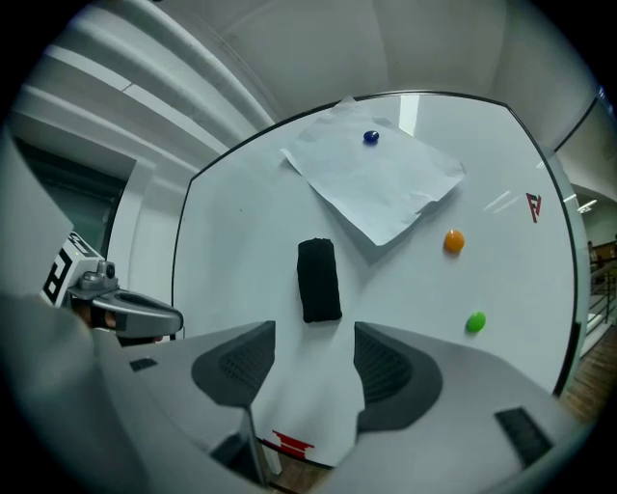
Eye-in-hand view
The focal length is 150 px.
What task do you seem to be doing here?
I seem to be reaching toward the black eraser on the whiteboard, probably to grasp it.

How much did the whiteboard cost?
I can't tell what the whiteboard cost from a photo.

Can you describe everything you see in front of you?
I see a whiteboard with a sheet of white paper held up by a dark blue magnet, along with an orange magnet, a green magnet and a black eraser. My gripper's two dark-tipped fingers are open in the foreground, and another gripper is visible at the left. Pale walls surround the board, with a railing off to the right.

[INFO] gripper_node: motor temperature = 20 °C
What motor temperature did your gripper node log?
20 °C

Estimate, in the real 3D scene, the distance from the spot at (x=238, y=239) to the eraser near (x=318, y=279). Use centimeters.
Just about 22.4 cm.

How far back from the lens is the spot at (x=365, y=358)? Use centimeters.
Looks like 8.5 cm.

Is the eraser near (x=318, y=279) nearer than 8 cm to the camera or not? True or false?
False

